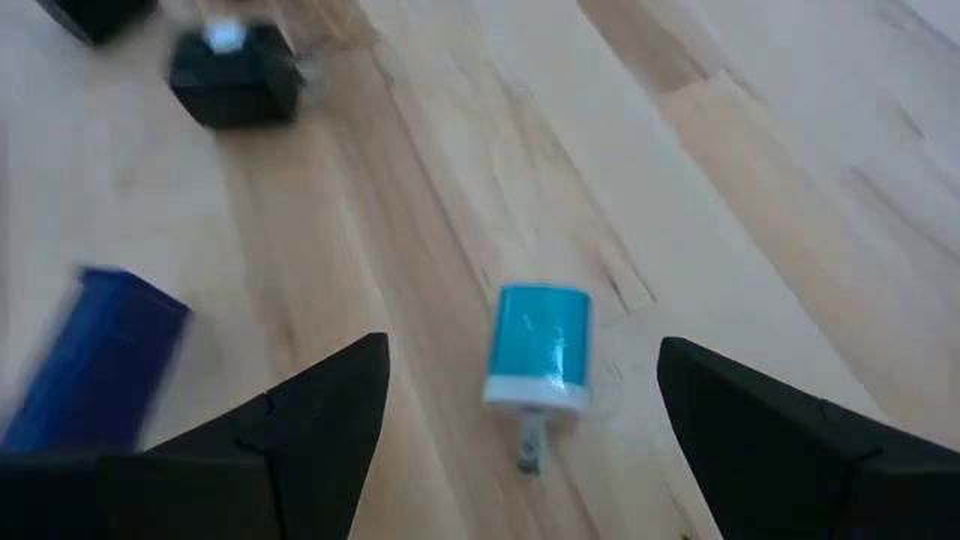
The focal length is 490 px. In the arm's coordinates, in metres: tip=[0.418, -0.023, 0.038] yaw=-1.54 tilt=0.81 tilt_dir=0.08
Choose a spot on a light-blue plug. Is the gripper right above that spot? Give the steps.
Light-blue plug: pixel (543, 333)
Where the gripper would land: (525, 380)
Offset right in the picture ≈ 0.005 m
Offset up in the picture ≈ 0.013 m
Picture right, in the arm's axes = (cos(yaw), sin(yaw)) = (cos(-1.54), sin(-1.54)) = (0.031, -1.000)
Picture up, in the arm's axes = (-sin(yaw), cos(yaw)) = (1.000, 0.031)
Move = offset right × picture right + offset up × picture up = 0.005 × (0.031, -1.000) + 0.013 × (1.000, 0.031) = (0.013, -0.005) m
New position = tip + move = (0.418, -0.023) + (0.013, -0.005) = (0.431, -0.028) m
Length of the move = √(0.013² + (-0.005)²) = 0.014 m
Lined up (within 0.02 m)? 0.014 < 0.02, so yes
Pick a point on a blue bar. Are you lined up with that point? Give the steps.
Blue bar: pixel (111, 360)
Where the gripper would land: (525, 380)
Offset right in the picture ≈ -0.121 m
Offset up in the picture ≈ 0.007 m
Picture right, in the arm's axes = (cos(yaw), sin(yaw)) = (cos(-1.54), sin(-1.54)) = (0.031, -1.000)
Picture up, in the arm's axes = (-sin(yaw), cos(yaw)) = (1.000, 0.031)
Move = offset right × picture right + offset up × picture up = -0.121 × (0.031, -1.000) + 0.007 × (1.000, 0.031) = (0.003, 0.121) m
New position = tip + move = (0.418, -0.023) + (0.003, 0.121) = (0.421, 0.098) m
Length of the move = √(0.003² + 0.121²) = 0.121 m
Lined up (within 0.02 m)? 0.121 ≥ 0.02, so no
